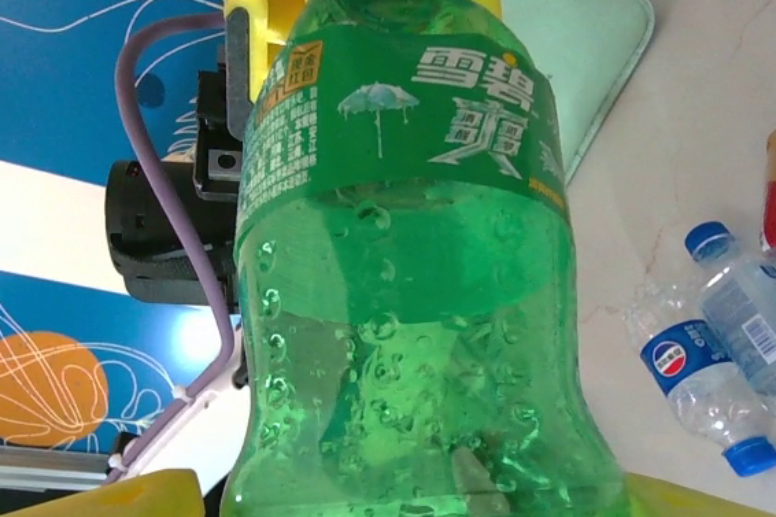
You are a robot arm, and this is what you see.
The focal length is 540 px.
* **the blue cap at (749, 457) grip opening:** 3.0 cm
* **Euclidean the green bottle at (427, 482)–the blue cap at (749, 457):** 39.6 cm
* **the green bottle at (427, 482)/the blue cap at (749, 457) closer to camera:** the green bottle
